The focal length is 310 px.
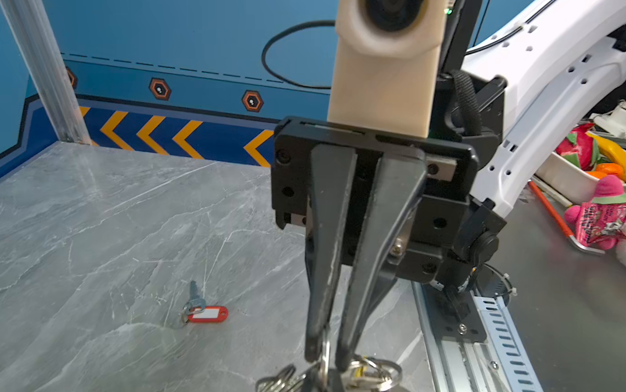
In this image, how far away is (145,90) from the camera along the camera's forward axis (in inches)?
26.72

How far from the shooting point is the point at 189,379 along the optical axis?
0.33 m

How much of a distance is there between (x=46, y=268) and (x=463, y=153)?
20.62 inches

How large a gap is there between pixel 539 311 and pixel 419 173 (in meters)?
0.46

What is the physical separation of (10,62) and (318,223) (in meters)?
0.78

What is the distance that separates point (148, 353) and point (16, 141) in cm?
54.5

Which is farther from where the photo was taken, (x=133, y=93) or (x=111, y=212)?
(x=133, y=93)

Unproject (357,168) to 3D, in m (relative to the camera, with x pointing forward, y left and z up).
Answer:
(0.148, -0.022, 0.012)

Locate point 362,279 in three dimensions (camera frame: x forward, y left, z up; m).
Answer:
(0.104, -0.017, -0.027)

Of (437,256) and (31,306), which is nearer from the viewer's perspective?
(437,256)

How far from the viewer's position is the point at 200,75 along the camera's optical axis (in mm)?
654

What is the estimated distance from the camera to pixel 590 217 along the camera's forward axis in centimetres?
56.5

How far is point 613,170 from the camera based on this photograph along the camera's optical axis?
67.3cm

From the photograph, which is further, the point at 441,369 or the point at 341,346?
the point at 441,369

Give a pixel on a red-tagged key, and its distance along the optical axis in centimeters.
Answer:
(205,313), 38.8 centimeters

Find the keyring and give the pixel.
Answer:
(325, 351)

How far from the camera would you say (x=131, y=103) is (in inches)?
27.43

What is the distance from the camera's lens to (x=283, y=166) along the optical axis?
16.2cm

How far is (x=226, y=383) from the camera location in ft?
1.08
